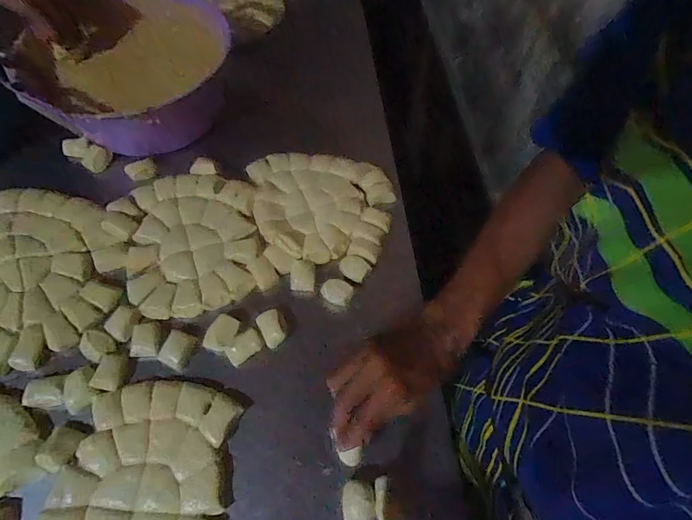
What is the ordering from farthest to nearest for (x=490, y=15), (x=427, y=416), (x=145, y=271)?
(x=490, y=15) > (x=145, y=271) > (x=427, y=416)

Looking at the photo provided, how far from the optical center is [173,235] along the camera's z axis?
1.726 ft

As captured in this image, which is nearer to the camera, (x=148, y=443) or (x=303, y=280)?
(x=148, y=443)

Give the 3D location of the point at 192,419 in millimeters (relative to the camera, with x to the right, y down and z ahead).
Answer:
(-160, 165, 417)

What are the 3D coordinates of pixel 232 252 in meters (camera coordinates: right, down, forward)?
(-0.147, -0.010, 0.522)

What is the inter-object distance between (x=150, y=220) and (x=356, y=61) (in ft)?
1.660

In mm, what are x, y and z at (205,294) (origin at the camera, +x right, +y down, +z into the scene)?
(-170, 41, 486)

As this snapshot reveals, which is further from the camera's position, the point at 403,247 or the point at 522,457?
the point at 403,247

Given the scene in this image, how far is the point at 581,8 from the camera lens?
2.621ft

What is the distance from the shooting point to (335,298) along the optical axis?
1.604 ft

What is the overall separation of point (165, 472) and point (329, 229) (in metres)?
0.326

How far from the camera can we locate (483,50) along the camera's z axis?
1.175 m

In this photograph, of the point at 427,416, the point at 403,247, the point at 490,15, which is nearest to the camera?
the point at 427,416

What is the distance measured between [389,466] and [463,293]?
0.643ft

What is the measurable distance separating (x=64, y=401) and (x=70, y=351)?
0.064 meters

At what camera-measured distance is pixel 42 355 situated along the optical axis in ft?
1.482

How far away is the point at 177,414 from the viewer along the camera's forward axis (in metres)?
0.419

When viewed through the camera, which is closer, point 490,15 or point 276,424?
point 276,424

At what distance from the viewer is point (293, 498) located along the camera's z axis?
15.71 inches

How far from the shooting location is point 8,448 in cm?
39.2

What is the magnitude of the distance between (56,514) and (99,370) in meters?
0.134

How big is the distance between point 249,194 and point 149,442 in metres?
0.321

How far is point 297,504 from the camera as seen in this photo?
0.396 metres
